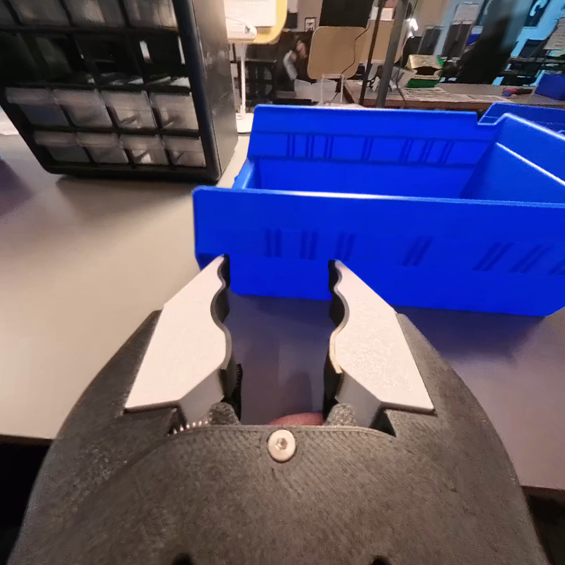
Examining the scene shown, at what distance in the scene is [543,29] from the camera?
3825 millimetres

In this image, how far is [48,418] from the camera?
0.464ft

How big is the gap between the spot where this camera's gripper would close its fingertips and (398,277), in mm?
87

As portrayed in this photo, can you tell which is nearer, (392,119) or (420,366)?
(420,366)

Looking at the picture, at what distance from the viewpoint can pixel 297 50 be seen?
1.757 m

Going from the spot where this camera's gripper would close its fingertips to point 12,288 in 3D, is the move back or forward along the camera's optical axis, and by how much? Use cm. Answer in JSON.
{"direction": "forward", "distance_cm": 5.8}

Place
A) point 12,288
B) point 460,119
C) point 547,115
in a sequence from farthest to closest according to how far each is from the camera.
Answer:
1. point 547,115
2. point 460,119
3. point 12,288

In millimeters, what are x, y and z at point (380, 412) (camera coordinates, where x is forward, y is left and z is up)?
(63, -26, -34)

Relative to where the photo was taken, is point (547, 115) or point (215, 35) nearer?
point (215, 35)

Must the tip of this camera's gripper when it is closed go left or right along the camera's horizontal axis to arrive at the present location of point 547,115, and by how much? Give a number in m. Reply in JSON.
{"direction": "right", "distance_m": 0.579}

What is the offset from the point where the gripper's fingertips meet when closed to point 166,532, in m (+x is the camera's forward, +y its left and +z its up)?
(-0.114, 0.018, -0.056)

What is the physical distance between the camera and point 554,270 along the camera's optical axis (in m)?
0.155

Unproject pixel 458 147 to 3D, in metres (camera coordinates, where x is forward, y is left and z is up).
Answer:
(0.277, -0.206, 0.158)

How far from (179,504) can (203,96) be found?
358mm

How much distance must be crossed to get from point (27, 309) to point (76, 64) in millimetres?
296

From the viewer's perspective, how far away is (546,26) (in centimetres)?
382.7

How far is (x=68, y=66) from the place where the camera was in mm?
283

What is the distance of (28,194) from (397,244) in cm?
47.0

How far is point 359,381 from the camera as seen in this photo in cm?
6.8

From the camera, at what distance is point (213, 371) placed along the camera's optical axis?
0.226 feet

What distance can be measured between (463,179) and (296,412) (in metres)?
0.339

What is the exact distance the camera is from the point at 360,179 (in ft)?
1.012

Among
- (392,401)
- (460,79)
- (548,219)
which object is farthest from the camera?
(460,79)

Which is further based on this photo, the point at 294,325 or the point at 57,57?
the point at 57,57

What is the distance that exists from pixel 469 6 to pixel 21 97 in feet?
16.711

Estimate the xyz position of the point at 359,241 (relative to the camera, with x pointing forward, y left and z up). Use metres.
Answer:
(0.147, -0.048, 0.025)

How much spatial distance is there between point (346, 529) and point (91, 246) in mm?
314
